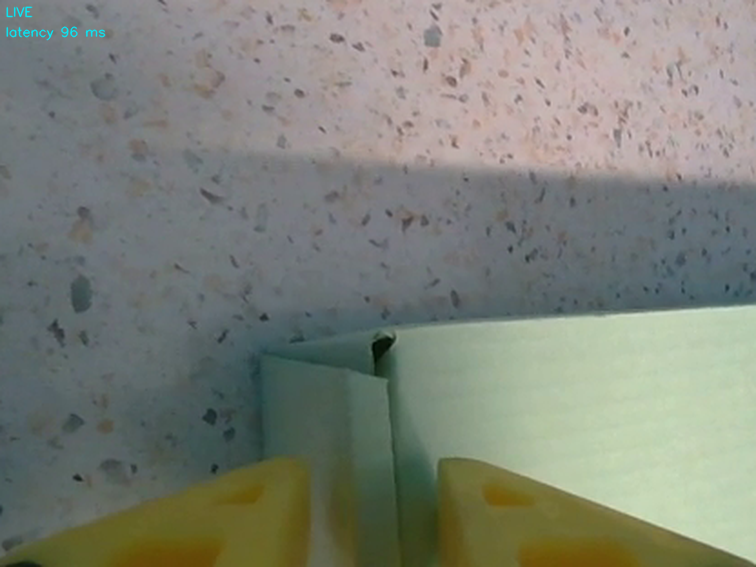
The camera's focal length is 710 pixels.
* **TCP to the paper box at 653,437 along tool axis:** 2 cm.
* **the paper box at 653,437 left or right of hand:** Right.
